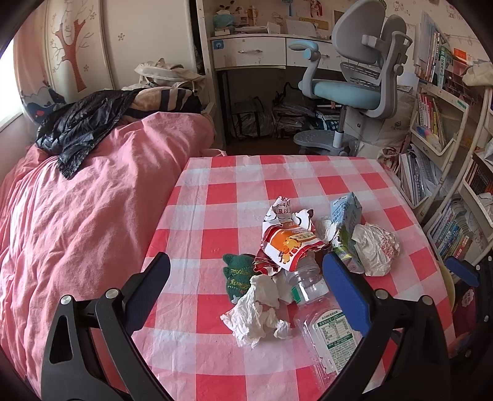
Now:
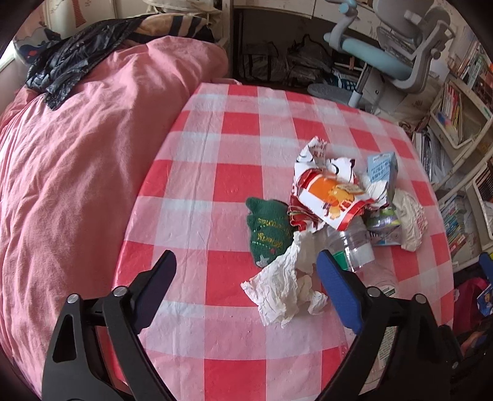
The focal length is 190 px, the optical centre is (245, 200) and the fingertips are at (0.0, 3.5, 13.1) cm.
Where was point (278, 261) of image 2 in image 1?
[242, 297]
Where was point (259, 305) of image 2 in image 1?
[233, 331]
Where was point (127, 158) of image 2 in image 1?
[134, 228]
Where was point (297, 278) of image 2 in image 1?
[263, 310]
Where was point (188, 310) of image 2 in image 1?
[184, 337]
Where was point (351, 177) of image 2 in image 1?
[309, 225]
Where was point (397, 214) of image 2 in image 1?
[357, 247]
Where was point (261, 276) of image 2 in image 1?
[234, 310]
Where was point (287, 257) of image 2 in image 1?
[248, 294]
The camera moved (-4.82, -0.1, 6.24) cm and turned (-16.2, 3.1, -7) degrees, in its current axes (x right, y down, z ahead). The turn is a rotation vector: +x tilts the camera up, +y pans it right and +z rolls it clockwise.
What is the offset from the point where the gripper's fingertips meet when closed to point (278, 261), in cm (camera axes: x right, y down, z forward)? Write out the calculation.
Same point in image 1: (242, 297)
Lens distortion: small
Without the rotation = (242, 297) rotated by (16.2, -3.1, 7) degrees = (225, 235)
Shift in x = 225 - 278 = -53 px
Pixels from centre = 225 - 245 = -20 px
Depth = (focal length * move right - pixels from centre * move ahead) / shift = (190 * (-4.82) - (-20) * 6.24) / (-53) = (-915.8 - (-124.8)) / (-53) = -791 / (-53) = 14.9 cm
Right of the camera ~ 2.8 cm
Down from the camera ~ 5.0 cm
Offset = (right, down, depth) - fingertips = (2.8, 5.0, 14.9) - (0.0, 3.5, 13.1) = (2.8, 1.5, 1.8) cm
Between the fingers? no
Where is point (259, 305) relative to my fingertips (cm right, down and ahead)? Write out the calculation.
Same point in image 1: (233, 331)
Lens distortion: too large to triangulate
Depth by eye ~ 13.9 cm
Right of the camera ~ 1.2 cm
Down from the camera ~ 8.6 cm
Offset = (right, down, depth) - fingertips = (1.2, 8.6, 13.9) - (0.0, 3.5, 13.1) = (1.2, 5.1, 0.8) cm
Between the fingers? no
